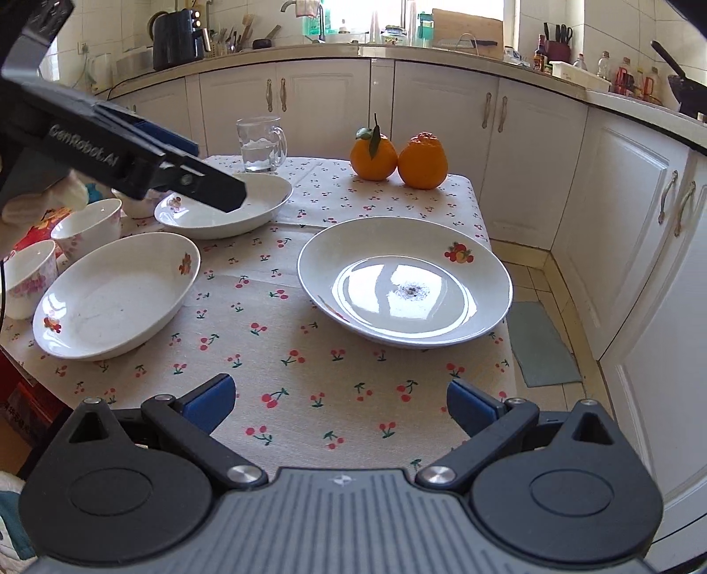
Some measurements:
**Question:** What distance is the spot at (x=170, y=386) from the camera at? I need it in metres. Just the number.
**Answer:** 0.204

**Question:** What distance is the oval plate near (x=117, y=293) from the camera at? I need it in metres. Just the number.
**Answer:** 0.275

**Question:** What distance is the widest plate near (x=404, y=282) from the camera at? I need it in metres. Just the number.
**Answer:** 0.291

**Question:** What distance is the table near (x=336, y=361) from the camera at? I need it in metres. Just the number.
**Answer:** 0.229

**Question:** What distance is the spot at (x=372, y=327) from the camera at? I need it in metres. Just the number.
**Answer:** 0.247

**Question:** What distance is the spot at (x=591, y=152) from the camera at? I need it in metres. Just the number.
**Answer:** 0.838

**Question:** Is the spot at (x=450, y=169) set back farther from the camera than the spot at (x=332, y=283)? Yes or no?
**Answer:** yes

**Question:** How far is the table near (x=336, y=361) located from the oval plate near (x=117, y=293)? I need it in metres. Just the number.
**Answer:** 0.231

